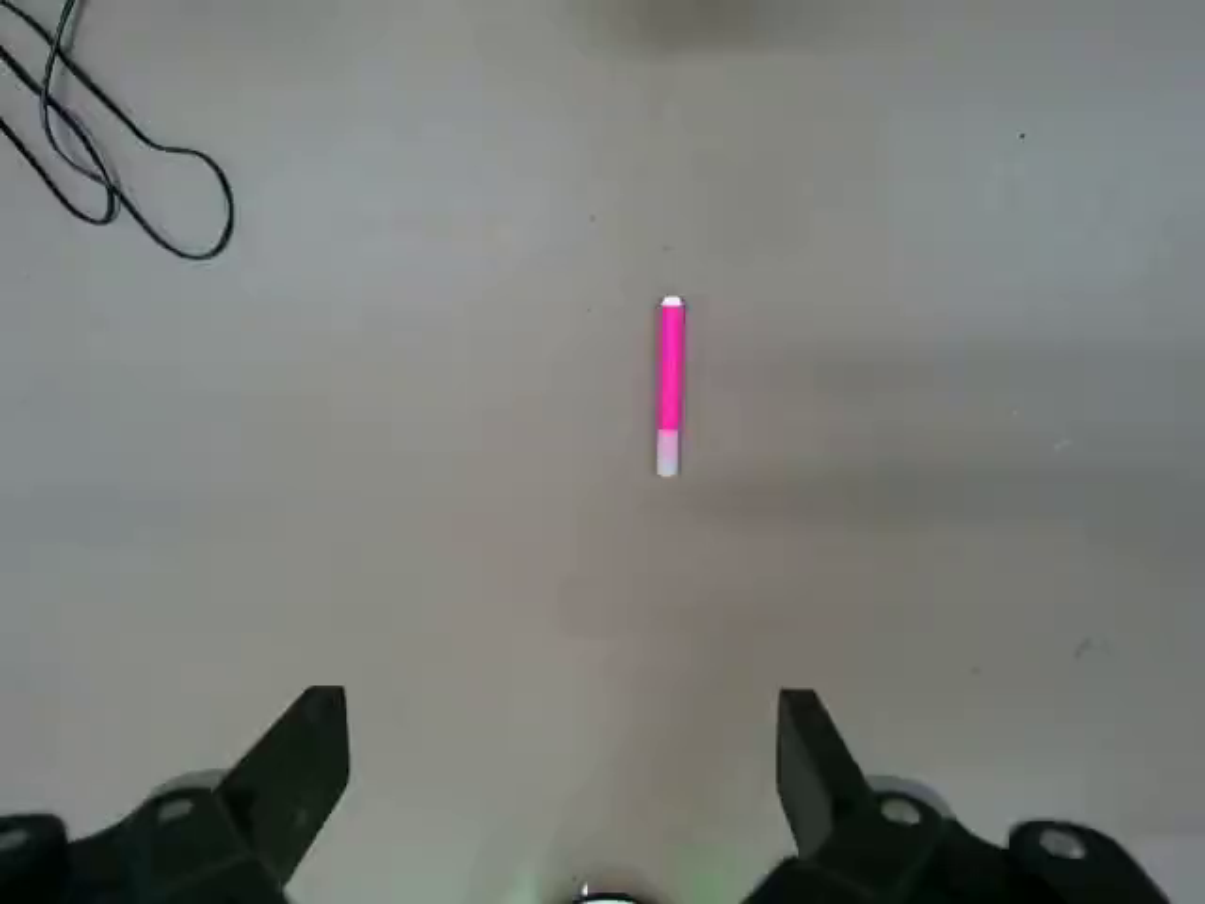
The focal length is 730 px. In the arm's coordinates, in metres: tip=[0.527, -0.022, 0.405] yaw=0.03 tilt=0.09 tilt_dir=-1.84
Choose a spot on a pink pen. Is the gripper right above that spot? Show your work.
Pink pen: pixel (671, 306)
Where the gripper would land: (619, 412)
Offset right in the picture ≈ 0.037 m
Offset up in the picture ≈ 0.080 m
Picture right, in the arm's axes = (cos(yaw), sin(yaw)) = (cos(0.03), sin(0.03)) = (1.000, 0.030)
Picture up, in the arm's axes = (-sin(yaw), cos(yaw)) = (-0.030, 1.000)
Move = offset right * picture right + offset up * picture up = 0.037 * (1.000, 0.030) + 0.080 * (-0.030, 1.000) = (0.035, 0.081) m
Target = tip + move = (0.527, -0.022) + (0.035, 0.081) = (0.562, 0.059) m
Distance to move = sqrt(0.035^2 + 0.081^2) = 0.088 m
Lined up (within 0.02 m)? 0.088 >= 0.02, so no
